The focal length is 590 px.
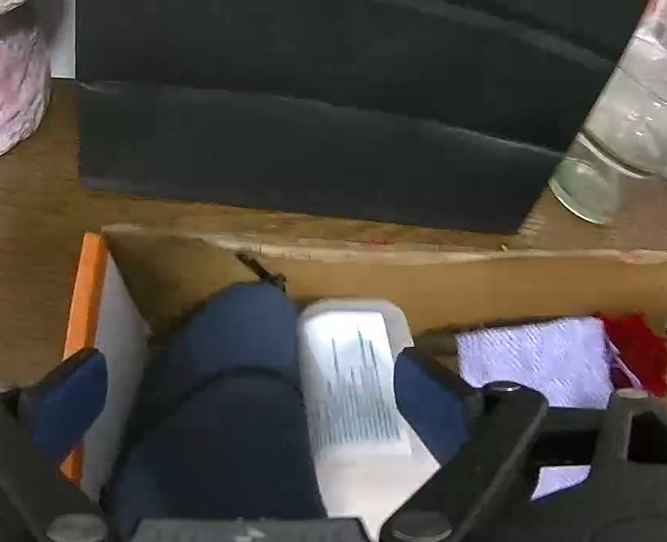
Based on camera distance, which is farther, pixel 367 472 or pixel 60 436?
pixel 367 472

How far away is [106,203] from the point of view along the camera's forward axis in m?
0.282

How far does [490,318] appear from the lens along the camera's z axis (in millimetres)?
246

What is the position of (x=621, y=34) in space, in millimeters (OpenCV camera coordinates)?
(141, -107, 240)

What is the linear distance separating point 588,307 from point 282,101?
0.570 ft

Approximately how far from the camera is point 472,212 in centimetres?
32.6

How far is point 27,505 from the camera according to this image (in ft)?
0.202

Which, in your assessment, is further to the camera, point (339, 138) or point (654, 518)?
point (339, 138)

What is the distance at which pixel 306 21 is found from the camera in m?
0.232

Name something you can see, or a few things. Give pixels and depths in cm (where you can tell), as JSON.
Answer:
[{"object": "orange cardboard box", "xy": [92, 292], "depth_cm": 17.1}, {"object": "dark blue pouch", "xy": [224, 394]}, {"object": "clear plastic case", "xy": [354, 381]}]

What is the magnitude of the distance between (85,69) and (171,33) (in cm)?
4.4

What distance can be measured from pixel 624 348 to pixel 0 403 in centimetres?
26.4

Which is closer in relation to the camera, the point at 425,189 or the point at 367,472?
the point at 367,472

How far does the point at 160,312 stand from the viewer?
0.703 ft

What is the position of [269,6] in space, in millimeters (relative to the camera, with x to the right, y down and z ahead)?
(-25, -109, 225)

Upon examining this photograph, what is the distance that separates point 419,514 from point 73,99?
0.327 metres

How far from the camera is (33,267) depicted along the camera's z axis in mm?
247

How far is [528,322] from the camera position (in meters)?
0.254
